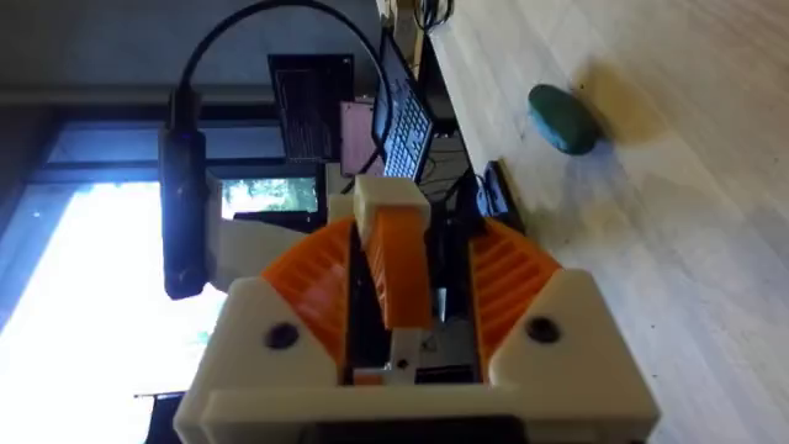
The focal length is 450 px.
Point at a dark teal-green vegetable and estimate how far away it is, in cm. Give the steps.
Pixel: (565, 120)
Endpoints: (543, 137), (579, 101)
Apparent span = √((579 − 543)² + (137 − 101)²) = 51 px
Actual span ≈ 3.6 cm
Depth = focal length × actual span ÷ apparent span = 450 × 3.6 ÷ 51 = 31.8 cm
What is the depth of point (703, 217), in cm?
24.1
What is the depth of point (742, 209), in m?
0.218
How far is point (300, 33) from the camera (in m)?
3.771
